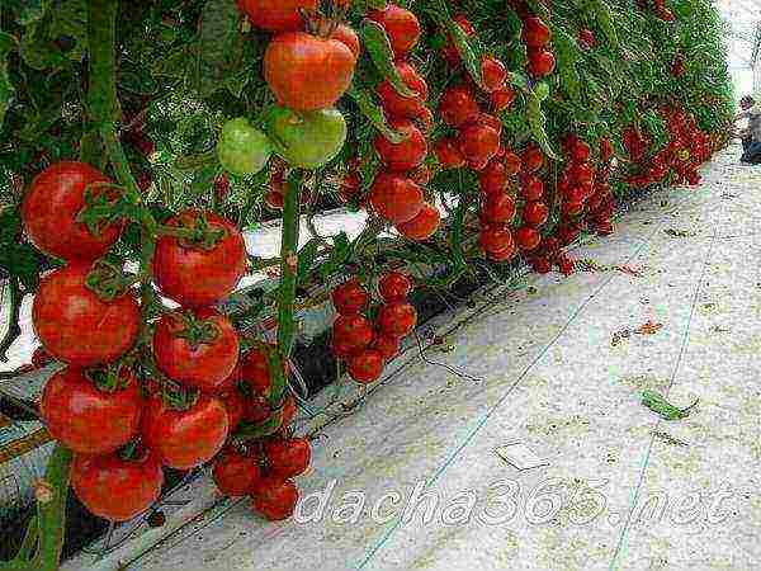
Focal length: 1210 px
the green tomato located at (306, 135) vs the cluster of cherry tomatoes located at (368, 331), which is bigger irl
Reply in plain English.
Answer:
bigger is the cluster of cherry tomatoes
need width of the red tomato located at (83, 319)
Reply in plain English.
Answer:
Around 7.1 cm across.
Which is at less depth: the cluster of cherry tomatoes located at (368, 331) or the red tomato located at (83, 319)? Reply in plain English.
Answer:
Should be the red tomato.
